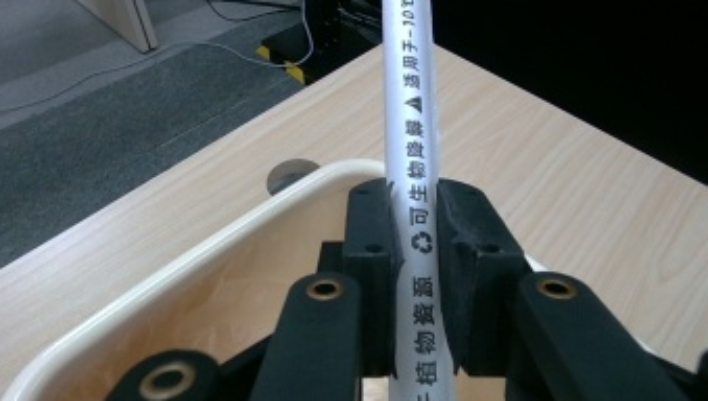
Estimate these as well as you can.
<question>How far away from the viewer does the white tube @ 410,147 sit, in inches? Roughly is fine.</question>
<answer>4 inches.</answer>
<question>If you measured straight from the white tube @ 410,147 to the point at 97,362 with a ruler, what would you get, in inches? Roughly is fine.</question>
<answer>5 inches.</answer>
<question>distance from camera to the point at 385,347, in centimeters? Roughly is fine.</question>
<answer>8 centimeters.</answer>
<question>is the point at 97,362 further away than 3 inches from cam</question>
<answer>Yep.</answer>
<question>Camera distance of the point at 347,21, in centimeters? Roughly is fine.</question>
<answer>153 centimeters.</answer>
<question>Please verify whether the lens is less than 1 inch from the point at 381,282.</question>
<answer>Nope.</answer>
